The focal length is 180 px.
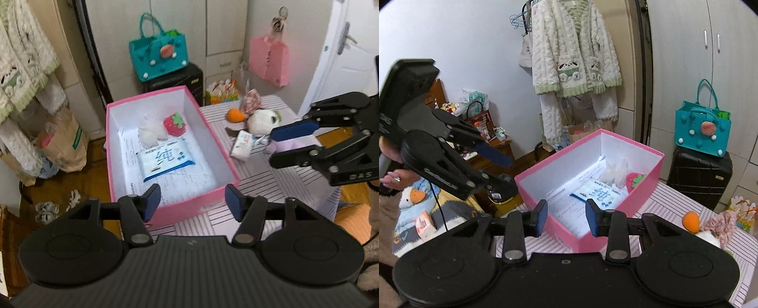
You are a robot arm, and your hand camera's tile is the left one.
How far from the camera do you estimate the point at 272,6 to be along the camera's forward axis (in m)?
0.76

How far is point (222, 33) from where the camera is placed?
1042 mm

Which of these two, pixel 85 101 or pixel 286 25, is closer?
pixel 286 25

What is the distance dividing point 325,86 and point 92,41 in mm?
1273

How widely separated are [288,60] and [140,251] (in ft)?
3.66

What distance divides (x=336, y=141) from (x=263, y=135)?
1.43 meters

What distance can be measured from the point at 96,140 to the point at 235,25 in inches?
55.30

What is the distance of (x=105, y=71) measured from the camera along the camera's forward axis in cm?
88.2

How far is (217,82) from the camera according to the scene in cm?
136.4

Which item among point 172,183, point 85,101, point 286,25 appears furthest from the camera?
point 85,101

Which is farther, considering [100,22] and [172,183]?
[100,22]

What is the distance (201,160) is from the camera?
0.41m

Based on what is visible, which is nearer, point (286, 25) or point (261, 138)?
point (261, 138)

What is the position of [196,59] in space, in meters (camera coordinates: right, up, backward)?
(0.040, 0.603, -1.121)

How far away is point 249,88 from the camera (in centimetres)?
132.2

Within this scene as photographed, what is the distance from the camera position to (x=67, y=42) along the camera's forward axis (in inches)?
28.00

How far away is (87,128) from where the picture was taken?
1208 mm

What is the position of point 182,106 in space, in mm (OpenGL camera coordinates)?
(-25, 107, -472)

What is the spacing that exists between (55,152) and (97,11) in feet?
2.63

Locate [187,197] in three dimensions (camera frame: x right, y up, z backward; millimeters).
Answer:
(-7, -106, -359)

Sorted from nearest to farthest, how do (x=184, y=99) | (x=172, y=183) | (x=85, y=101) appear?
(x=172, y=183) < (x=184, y=99) < (x=85, y=101)

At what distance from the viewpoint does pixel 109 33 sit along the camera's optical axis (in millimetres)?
732

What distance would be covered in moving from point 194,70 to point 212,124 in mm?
594
